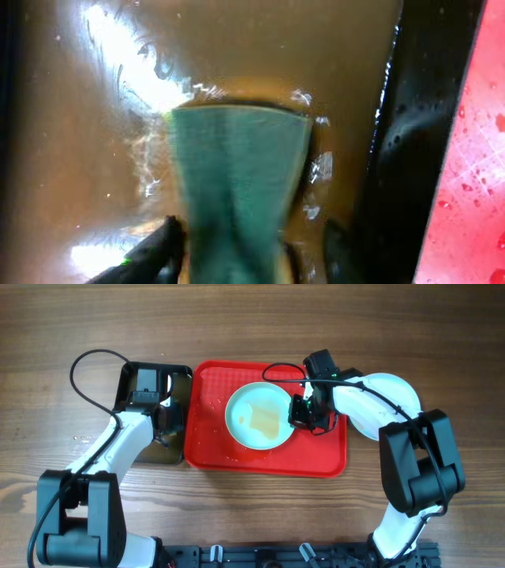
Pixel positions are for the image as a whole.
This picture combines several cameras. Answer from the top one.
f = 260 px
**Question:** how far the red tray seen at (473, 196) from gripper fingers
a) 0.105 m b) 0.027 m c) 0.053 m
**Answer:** a

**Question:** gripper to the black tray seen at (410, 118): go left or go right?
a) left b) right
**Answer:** b

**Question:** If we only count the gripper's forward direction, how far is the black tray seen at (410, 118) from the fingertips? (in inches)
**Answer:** 0.6 in.

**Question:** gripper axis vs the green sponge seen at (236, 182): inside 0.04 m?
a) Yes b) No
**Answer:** a

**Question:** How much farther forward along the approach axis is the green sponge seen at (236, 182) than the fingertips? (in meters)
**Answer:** 0.010 m.

